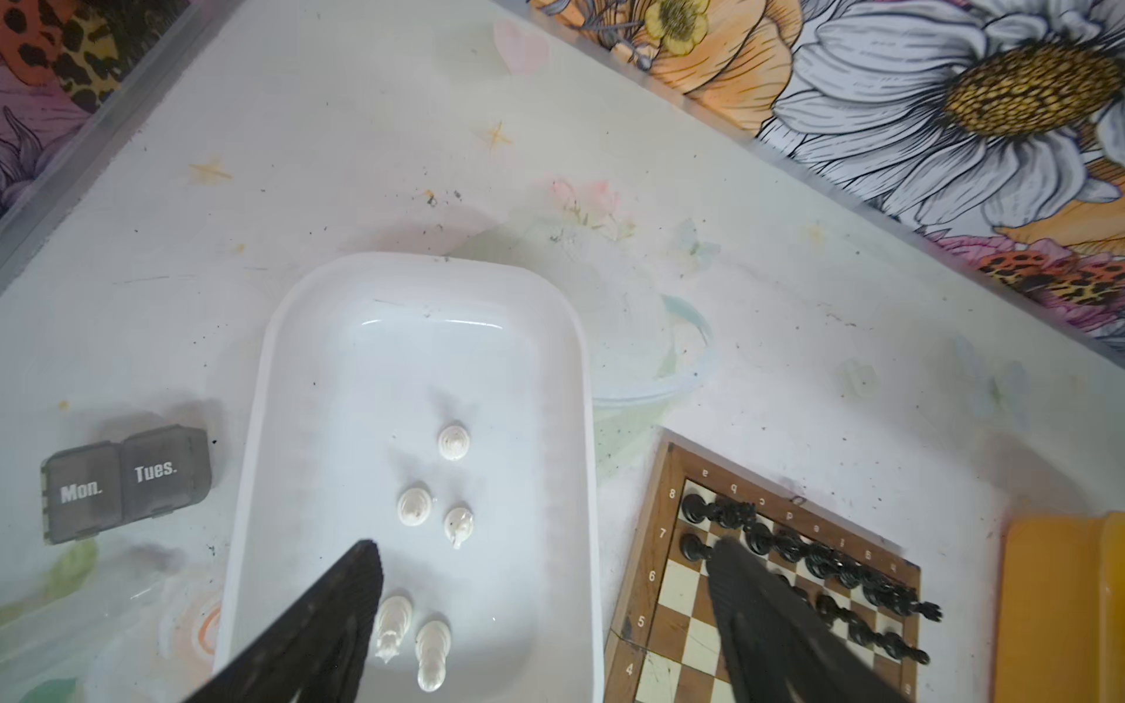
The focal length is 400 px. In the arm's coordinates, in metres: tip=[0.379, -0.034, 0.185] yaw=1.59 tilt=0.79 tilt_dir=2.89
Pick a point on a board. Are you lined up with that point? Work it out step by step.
Board: pixel (665, 665)
Going straight down, the gripper lands at: (473, 504)
Gap right in the image ≈ 0.123 m
Gap up in the image ≈ -0.091 m
Image right, in the arm's axes = (cos(yaw), sin(yaw)) = (cos(1.59), sin(1.59)) = (-0.019, 1.000)
Image up, in the arm's axes = (-sin(yaw), cos(yaw)) = (-1.000, -0.019)
Move = gap right × image right + gap up × image up = 0.123 × (-0.019, 1.000) + (-0.091) × (-1.000, -0.019) = (0.089, 0.125) m
New position = tip + move = (0.379, -0.034) + (0.089, 0.125) = (0.468, 0.091) m
Length of the move = √(0.089² + 0.125²) = 0.153 m
Lined up (within 0.02 m)? 0.153 ≥ 0.02, so no
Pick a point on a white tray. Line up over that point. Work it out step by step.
White tray: pixel (408, 343)
Going straight down, the gripper lands at: (473, 504)
Gap right in the image ≈ -0.048 m
Gap up in the image ≈ 0.095 m
Image right, in the arm's axes = (cos(yaw), sin(yaw)) = (cos(1.59), sin(1.59)) = (-0.019, 1.000)
Image up, in the arm's axes = (-sin(yaw), cos(yaw)) = (-1.000, -0.019)
Move = gap right × image right + gap up × image up = -0.048 × (-0.019, 1.000) + 0.095 × (-1.000, -0.019) = (-0.094, -0.050) m
New position = tip + move = (0.379, -0.034) + (-0.094, -0.050) = (0.285, -0.084) m
Length of the move = √((-0.094)² + (-0.050)²) = 0.106 m
Lined up before moving (within 0.02 m)? 0.106 ≥ 0.02, so no
